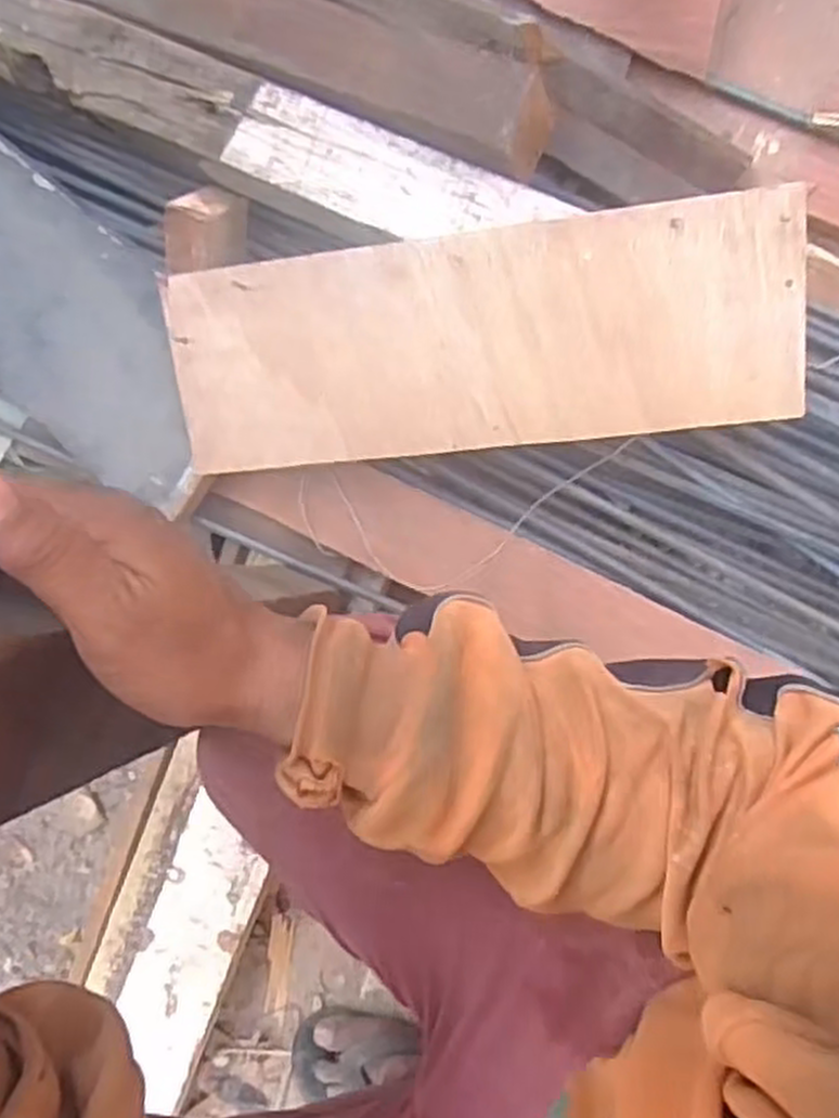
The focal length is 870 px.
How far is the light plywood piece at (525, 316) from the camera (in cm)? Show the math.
Edge pixels: (172, 364), (806, 296)
Real size ~ 40.9 cm
Apparent size = sqrt((806 - 172)**2 + (364 - 296)**2) = 638 px
Distance = focal length * real size / apparent size = 870 * 40.9 / 638 = 55.8 cm
